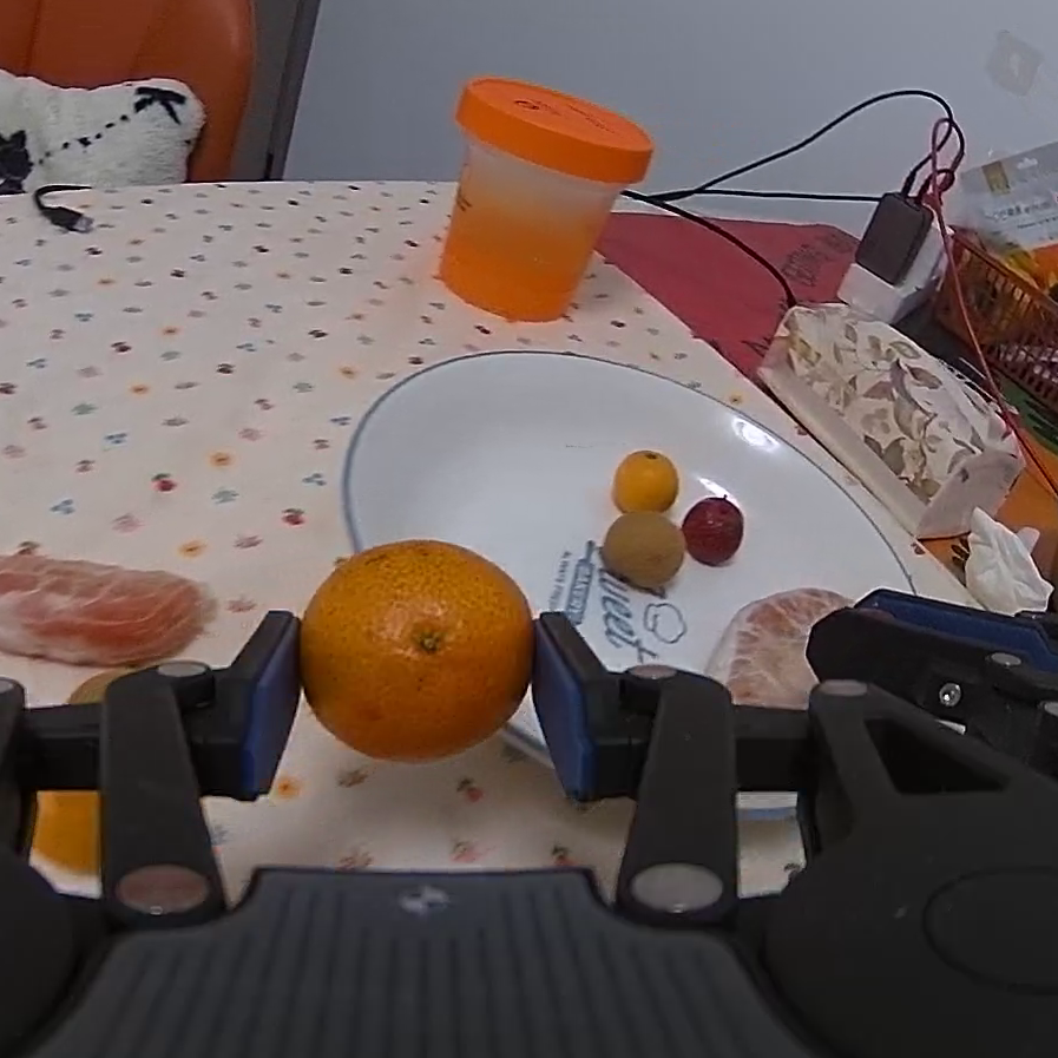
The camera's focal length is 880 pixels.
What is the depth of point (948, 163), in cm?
61.3
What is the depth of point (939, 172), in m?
0.59
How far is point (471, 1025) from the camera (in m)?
0.05
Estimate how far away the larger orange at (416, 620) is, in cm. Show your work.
Physical size ≈ 3.7 cm
Opposite edges: (416, 540), (416, 760)
Size in pixels = 760 − 540 = 220 px
Distance from the camera = focal length × physical size ÷ size in pixels = 880 × 3.7 ÷ 220 = 14.8 cm
